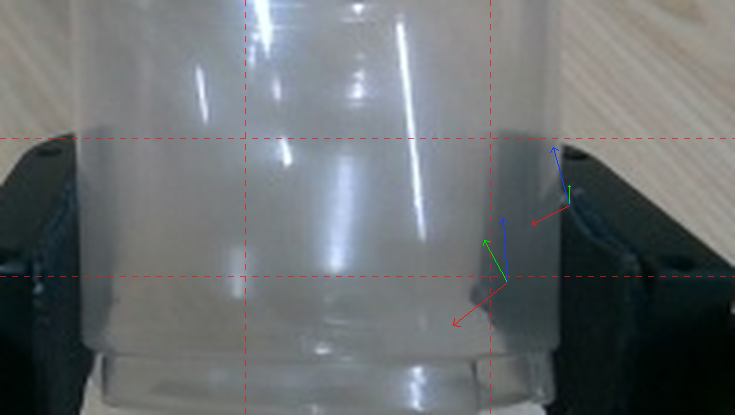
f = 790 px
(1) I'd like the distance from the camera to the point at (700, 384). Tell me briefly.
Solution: It's about 8.1 centimetres away.
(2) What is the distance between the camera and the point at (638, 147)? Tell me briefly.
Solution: I'd say 22.7 centimetres.
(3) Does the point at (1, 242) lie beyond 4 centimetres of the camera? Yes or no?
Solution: yes
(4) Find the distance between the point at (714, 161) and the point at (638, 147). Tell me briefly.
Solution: The distance is about 2.2 centimetres.
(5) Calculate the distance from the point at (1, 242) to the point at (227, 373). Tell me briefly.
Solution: About 2.4 centimetres, straight-line.
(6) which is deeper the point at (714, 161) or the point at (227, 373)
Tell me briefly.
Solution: I think the point at (714, 161).
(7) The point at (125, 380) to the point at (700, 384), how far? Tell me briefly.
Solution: I'd say 5.4 centimetres.
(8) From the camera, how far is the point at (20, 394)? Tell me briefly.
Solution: About 6.9 centimetres.
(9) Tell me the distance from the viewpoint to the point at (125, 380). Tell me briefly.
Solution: Depth: 7.6 centimetres.
